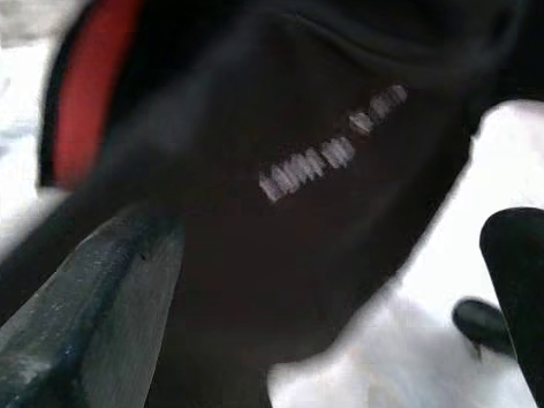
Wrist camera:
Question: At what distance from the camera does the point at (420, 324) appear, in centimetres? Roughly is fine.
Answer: I'd say 73 centimetres.

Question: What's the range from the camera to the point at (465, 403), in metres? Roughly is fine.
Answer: Its depth is about 0.67 metres.

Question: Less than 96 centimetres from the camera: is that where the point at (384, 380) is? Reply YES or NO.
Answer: YES

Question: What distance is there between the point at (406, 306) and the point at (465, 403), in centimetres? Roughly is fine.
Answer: They're about 16 centimetres apart.

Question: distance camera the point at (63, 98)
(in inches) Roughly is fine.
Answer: That's 6 inches.

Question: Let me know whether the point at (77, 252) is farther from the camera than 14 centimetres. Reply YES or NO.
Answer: NO

